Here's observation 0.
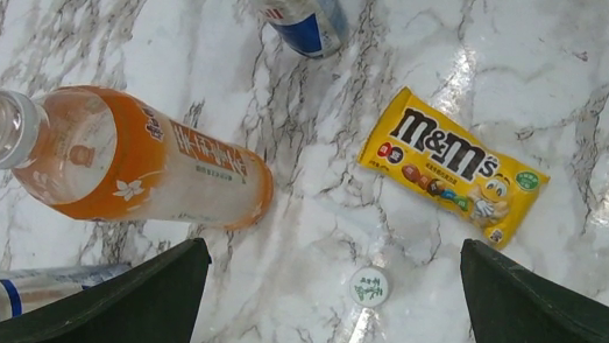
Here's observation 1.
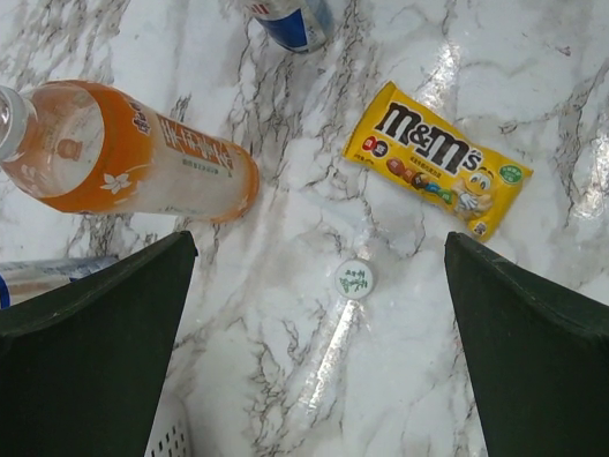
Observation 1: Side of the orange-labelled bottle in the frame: left.
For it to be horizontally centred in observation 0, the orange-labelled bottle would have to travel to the right.
